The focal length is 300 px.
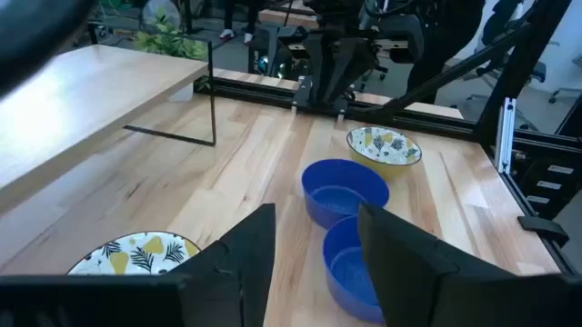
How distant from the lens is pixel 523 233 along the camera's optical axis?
42.7 centimetres

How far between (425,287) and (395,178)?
0.448 meters

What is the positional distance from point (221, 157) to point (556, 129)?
360.1cm

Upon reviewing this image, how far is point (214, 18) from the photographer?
4.101 m

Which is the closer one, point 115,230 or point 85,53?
point 115,230

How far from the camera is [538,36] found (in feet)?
1.691

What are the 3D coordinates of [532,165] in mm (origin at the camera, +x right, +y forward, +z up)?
(533, 648, 1)

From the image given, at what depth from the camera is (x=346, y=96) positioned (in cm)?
70.3

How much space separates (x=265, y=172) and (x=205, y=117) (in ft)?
0.725

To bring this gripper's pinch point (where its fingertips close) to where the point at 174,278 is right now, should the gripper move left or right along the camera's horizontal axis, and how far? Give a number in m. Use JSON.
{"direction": "left", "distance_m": 0.024}

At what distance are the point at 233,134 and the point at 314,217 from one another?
264 millimetres

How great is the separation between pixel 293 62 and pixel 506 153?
0.460 m

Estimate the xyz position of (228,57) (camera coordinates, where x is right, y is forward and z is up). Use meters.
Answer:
(-0.708, 3.231, 1.194)

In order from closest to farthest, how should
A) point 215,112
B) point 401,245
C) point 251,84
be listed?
point 401,245
point 215,112
point 251,84

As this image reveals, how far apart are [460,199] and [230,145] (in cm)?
40.7

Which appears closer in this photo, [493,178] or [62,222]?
[62,222]

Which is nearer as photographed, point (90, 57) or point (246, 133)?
point (90, 57)

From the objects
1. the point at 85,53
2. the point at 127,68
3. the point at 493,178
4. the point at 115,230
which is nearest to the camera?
the point at 115,230

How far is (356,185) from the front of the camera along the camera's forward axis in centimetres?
45.0

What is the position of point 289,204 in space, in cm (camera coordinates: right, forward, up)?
(-0.5, 43.0, -5.7)

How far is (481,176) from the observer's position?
0.543 m

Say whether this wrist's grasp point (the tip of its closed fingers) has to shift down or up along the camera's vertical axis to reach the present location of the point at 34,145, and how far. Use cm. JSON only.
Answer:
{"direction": "up", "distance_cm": 3.6}

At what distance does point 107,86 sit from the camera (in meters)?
0.349

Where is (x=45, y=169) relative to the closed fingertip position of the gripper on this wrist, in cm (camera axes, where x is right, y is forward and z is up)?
(-20.3, 11.8, 1.6)

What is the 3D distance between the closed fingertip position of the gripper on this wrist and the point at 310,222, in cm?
30.3

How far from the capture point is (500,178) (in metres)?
0.547

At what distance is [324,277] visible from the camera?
0.337 metres
